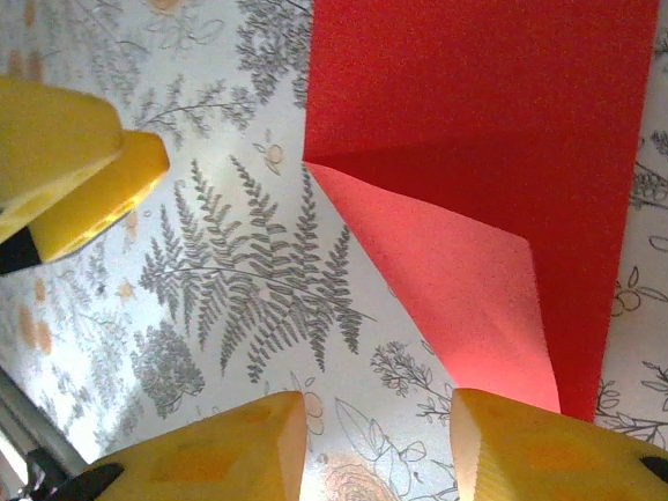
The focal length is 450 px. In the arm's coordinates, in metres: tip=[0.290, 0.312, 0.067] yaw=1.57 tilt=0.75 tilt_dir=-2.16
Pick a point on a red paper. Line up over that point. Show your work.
Red paper: pixel (476, 89)
Where the gripper would land: (480, 353)
Offset right in the picture ≈ 0.001 m
Offset up in the picture ≈ 0.075 m
Picture right, in the arm's axes = (cos(yaw), sin(yaw)) = (cos(1.57), sin(1.57)) = (0.001, 1.000)
Picture up, in the arm's axes = (-sin(yaw), cos(yaw)) = (-1.000, 0.001)
Move = offset right * picture right + offset up * picture up = 0.001 * (0.001, 1.000) + 0.075 * (-1.000, 0.001) = (-0.075, 0.001) m
Goal = tip + move = (0.290, 0.312) + (-0.075, 0.001) = (0.215, 0.313) m
Length of the move = sqrt((-0.075)^2 + 0.001^2) = 0.075 m
Lined up already (within 0.02 m)? 0.075 >= 0.02, so no
